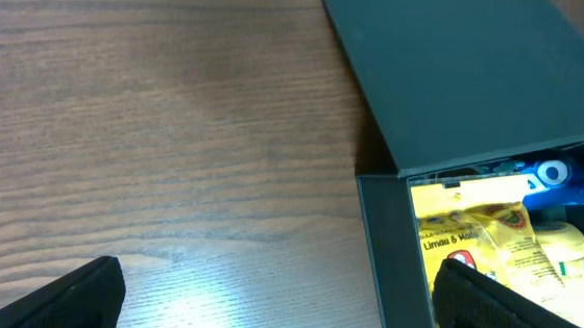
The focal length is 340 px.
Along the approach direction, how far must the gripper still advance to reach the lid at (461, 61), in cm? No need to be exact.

Around 19 centimetres.

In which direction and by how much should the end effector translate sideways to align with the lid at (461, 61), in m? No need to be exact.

0.14 metres to the right.

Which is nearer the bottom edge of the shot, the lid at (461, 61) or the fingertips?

The fingertips.

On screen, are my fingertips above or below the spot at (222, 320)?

Above.

